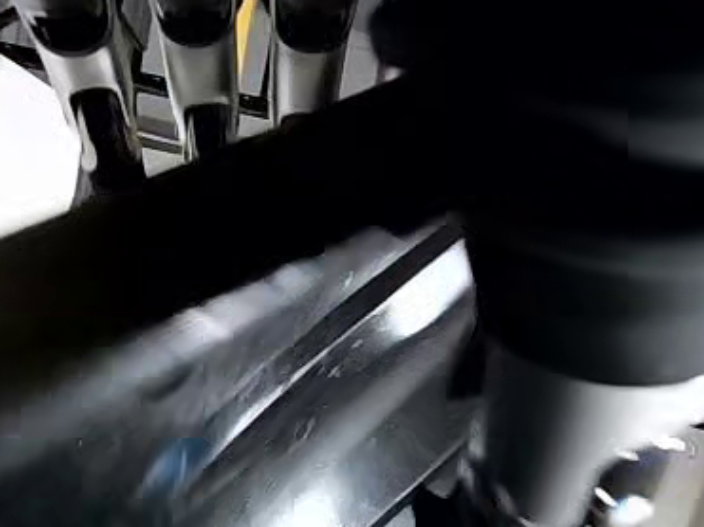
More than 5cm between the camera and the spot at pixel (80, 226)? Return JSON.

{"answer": true}

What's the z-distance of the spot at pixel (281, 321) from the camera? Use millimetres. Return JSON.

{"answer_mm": 89}

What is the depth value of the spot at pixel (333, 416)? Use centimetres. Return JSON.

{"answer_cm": 12.5}

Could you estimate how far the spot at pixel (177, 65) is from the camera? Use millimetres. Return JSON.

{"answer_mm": 142}

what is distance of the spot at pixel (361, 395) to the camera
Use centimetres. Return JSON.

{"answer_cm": 12.8}

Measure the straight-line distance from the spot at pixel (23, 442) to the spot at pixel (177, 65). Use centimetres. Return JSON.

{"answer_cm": 10.4}

